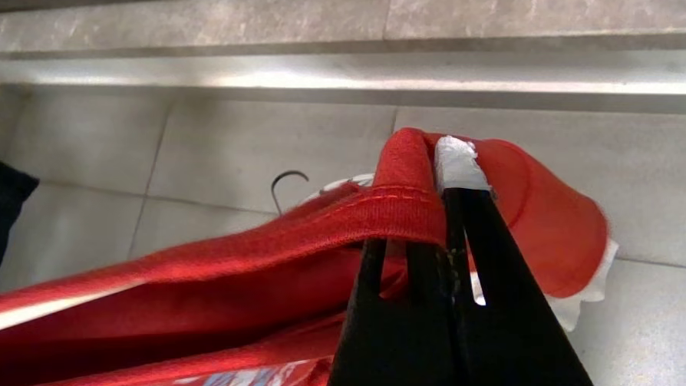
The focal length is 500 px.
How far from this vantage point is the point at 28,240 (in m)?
1.383

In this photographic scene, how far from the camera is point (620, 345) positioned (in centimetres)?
70.6

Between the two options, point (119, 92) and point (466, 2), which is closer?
point (466, 2)

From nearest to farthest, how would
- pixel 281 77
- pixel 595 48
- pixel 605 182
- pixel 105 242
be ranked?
pixel 595 48 → pixel 605 182 → pixel 281 77 → pixel 105 242

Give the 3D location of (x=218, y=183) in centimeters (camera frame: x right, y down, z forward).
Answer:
(-27.1, -2.3, 112.2)

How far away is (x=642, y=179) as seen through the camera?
2.412ft

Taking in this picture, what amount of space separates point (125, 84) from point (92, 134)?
0.556 ft

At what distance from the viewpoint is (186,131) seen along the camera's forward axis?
1.198 metres

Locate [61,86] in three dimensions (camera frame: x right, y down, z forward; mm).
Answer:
(-758, -291, 1397)

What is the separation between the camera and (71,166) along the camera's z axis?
1.361 meters

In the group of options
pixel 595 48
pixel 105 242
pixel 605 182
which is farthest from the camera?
pixel 105 242

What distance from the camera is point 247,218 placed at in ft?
3.494

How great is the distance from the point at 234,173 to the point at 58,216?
565 millimetres

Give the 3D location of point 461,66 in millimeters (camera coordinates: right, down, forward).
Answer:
(186, -198, 754)

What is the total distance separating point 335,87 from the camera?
94.5 cm

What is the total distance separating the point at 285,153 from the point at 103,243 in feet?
1.779

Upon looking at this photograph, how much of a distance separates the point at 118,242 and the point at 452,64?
0.901m

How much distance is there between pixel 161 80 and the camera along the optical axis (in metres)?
1.151

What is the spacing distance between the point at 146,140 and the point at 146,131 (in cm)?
2.2

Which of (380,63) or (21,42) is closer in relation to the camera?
(380,63)

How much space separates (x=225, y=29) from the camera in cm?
82.2

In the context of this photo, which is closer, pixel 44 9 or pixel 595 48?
pixel 595 48

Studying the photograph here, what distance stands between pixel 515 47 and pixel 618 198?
316 mm
